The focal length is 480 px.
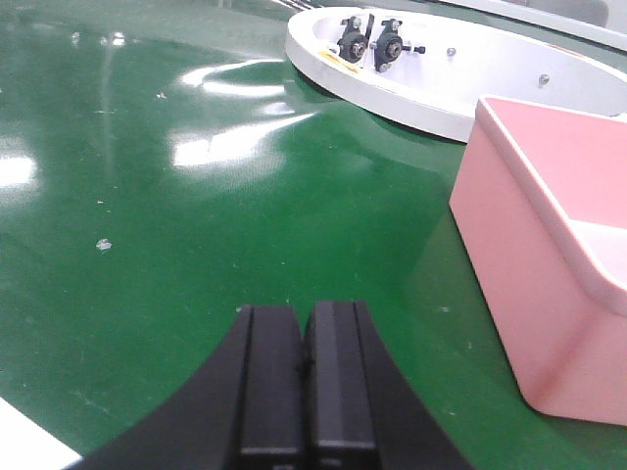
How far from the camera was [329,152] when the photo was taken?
0.49 m

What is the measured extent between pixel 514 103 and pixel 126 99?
0.38 meters

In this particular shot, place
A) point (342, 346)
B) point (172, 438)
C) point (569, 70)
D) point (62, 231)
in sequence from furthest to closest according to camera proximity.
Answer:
point (569, 70), point (62, 231), point (342, 346), point (172, 438)

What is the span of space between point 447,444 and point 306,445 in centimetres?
2.1

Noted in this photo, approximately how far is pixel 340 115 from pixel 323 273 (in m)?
0.29

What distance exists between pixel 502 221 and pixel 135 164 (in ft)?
0.95

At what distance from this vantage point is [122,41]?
0.66 meters

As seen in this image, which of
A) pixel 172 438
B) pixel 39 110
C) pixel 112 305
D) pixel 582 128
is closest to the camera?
pixel 172 438

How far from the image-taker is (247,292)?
309 mm

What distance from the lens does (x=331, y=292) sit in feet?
1.06

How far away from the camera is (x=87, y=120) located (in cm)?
45.6

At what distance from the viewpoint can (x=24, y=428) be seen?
216mm

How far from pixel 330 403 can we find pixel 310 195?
34.2 centimetres

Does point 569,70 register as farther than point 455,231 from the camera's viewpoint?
Yes

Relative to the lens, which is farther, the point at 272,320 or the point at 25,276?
the point at 25,276

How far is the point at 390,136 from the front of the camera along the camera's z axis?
1.791ft

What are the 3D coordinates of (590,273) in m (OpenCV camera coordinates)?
(0.134, 0.027, 0.228)

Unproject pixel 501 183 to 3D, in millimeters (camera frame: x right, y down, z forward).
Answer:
(135, -22, 334)

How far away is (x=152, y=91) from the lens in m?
0.54

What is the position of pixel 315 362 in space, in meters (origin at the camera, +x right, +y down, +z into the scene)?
(0.002, 0.028, 0.090)

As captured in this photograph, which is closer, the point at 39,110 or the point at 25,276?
the point at 25,276

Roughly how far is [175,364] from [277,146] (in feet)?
0.89

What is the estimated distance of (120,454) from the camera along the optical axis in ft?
0.21
